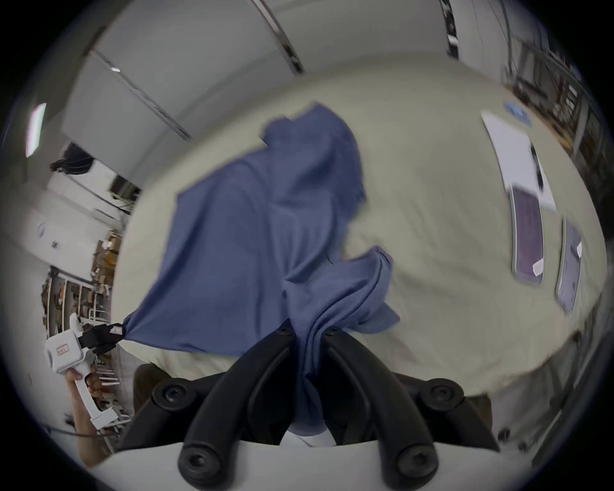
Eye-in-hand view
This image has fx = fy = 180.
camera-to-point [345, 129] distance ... 290mm
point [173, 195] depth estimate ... 524mm
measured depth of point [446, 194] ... 199mm
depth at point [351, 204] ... 246mm
